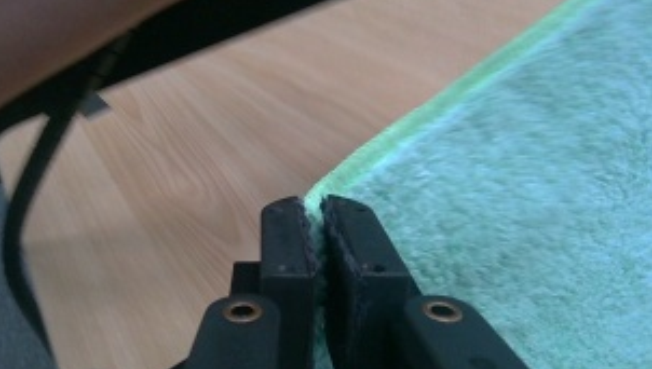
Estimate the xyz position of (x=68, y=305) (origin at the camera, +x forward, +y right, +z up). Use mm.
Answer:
(213, -125, -59)

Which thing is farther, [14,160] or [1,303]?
[1,303]

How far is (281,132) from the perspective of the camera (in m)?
0.31

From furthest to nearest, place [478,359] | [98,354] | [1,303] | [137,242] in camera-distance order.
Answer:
[1,303] → [137,242] → [98,354] → [478,359]

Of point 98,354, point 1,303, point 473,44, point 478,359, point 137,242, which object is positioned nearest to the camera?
point 478,359

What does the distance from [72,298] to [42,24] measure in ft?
0.42

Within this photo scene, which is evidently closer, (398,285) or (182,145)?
(398,285)

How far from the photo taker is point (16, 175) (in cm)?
29.7

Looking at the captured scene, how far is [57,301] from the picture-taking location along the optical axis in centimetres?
21.5

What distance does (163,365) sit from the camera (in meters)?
0.19

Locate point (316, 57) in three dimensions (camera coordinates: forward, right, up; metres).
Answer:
(0.393, -0.009, 0.104)

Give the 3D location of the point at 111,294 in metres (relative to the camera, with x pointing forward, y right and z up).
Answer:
(0.217, -0.105, -0.054)

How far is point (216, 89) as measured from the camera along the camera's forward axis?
365 mm

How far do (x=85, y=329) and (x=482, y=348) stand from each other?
197mm

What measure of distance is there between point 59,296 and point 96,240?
0.04 meters

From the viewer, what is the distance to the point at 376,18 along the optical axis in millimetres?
442

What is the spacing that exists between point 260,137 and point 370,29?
17.5 cm

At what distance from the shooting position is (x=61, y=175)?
0.29 meters

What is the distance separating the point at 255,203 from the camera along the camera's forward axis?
26.0 centimetres

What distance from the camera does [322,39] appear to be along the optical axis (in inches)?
16.36

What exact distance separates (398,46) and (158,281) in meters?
0.27
